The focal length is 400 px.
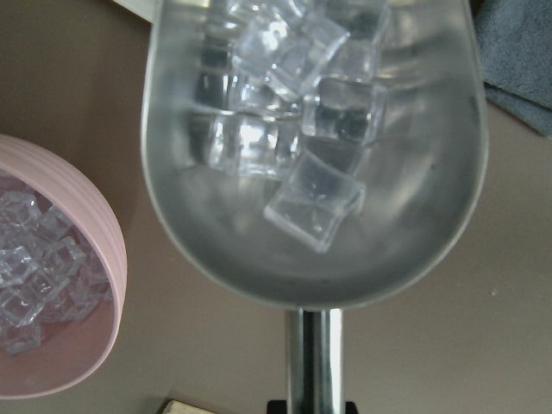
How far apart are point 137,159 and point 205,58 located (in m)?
0.222

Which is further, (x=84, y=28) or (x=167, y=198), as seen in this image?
(x=84, y=28)

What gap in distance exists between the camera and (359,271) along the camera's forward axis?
0.102 m

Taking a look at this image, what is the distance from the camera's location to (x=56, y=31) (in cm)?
26.8

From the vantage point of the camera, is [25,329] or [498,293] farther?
[498,293]

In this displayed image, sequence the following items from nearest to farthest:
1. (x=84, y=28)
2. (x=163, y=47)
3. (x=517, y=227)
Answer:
(x=163, y=47) → (x=84, y=28) → (x=517, y=227)

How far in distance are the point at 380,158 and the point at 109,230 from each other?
0.200m

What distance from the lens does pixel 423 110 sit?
0.123m

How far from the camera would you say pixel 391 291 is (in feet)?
0.351

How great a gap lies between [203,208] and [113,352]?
359mm

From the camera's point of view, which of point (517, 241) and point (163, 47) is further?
point (517, 241)

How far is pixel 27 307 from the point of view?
0.985 ft

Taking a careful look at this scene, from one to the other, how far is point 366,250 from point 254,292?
0.035m

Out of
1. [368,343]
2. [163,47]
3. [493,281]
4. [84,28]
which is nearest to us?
[163,47]

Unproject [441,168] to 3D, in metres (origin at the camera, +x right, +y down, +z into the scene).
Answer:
(0.051, -0.012, 0.124)

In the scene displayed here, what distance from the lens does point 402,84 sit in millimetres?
121

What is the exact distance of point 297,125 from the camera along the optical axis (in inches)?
4.46

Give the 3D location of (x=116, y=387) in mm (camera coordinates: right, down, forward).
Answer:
(-170, 193, 421)

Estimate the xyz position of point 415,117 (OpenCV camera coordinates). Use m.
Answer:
(0.042, -0.027, 0.121)

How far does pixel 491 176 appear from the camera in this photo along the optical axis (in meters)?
0.315

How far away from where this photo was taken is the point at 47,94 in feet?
0.941

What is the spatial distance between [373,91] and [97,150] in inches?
10.02

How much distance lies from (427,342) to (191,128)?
0.370 meters
